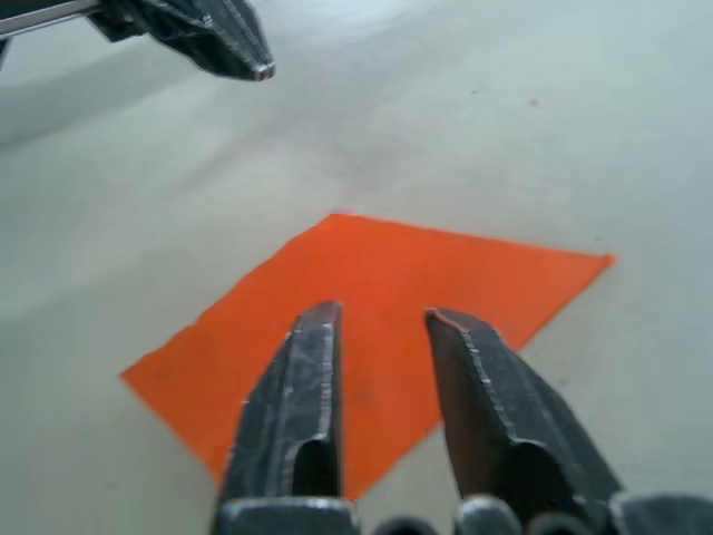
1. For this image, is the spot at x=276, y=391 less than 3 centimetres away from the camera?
no
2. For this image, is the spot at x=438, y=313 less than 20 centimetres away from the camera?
yes
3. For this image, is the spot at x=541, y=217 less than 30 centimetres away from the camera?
yes
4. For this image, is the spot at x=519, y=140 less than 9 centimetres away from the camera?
no
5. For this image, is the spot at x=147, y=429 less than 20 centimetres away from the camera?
yes
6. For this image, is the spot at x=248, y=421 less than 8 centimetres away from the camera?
yes
